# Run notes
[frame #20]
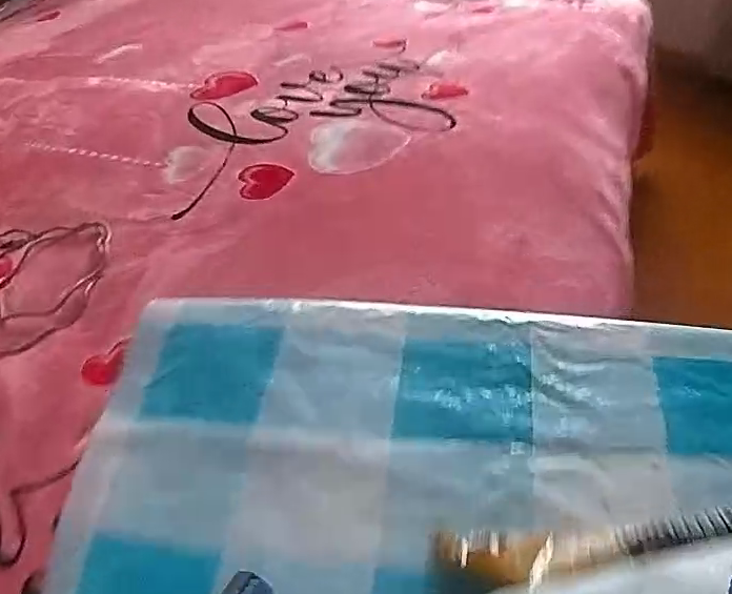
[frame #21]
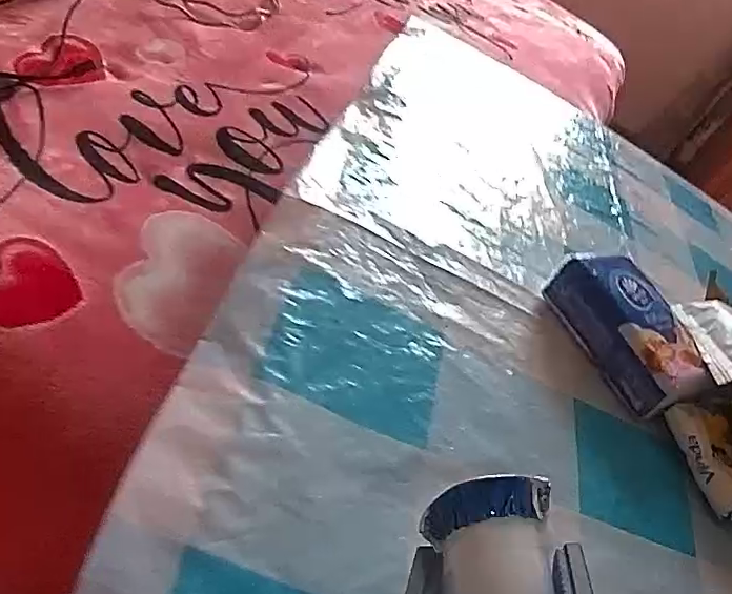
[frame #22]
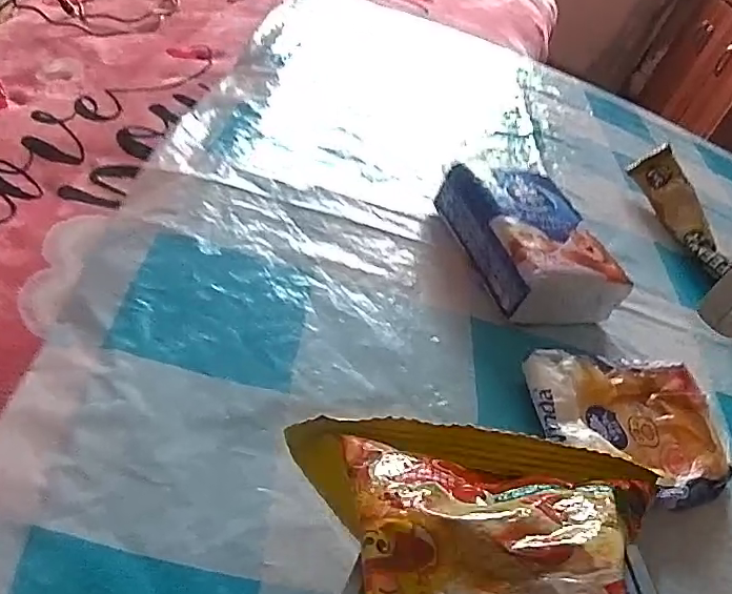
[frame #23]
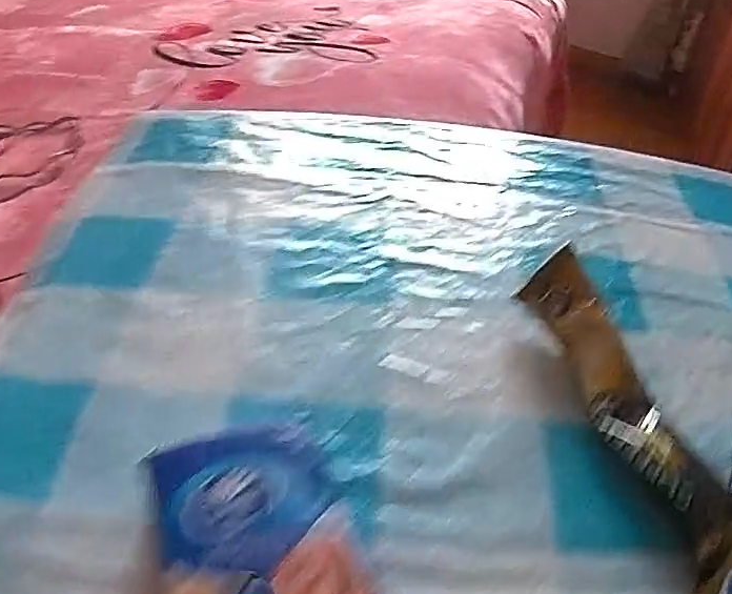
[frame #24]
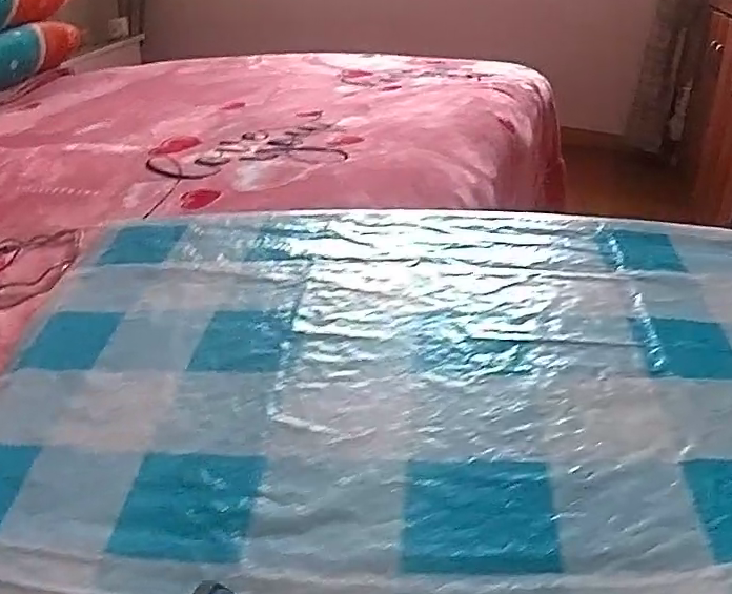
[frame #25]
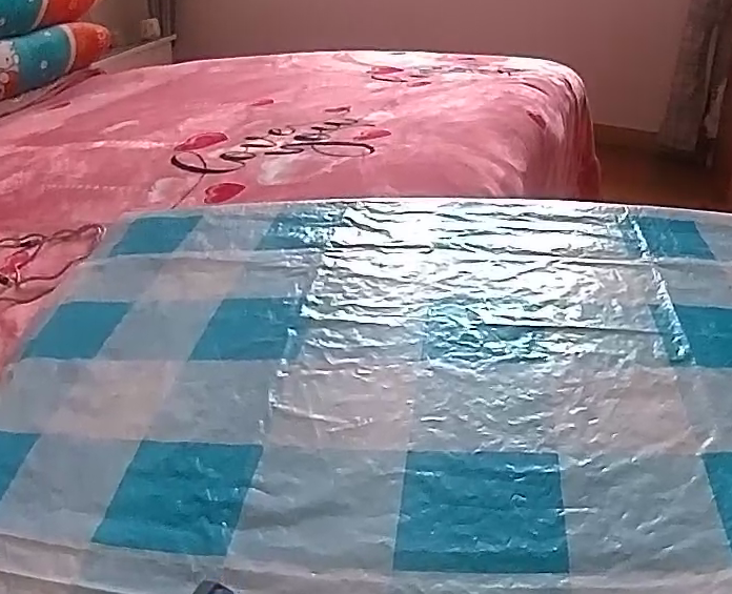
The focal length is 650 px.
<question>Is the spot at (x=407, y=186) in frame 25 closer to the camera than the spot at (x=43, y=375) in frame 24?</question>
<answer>no</answer>
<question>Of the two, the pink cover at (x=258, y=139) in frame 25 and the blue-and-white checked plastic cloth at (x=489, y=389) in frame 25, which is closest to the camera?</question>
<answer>the blue-and-white checked plastic cloth</answer>
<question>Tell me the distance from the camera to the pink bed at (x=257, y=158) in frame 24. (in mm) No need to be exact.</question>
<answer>about 855mm</answer>
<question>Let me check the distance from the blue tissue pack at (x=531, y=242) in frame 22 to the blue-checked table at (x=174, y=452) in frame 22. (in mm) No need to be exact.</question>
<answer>about 142mm</answer>
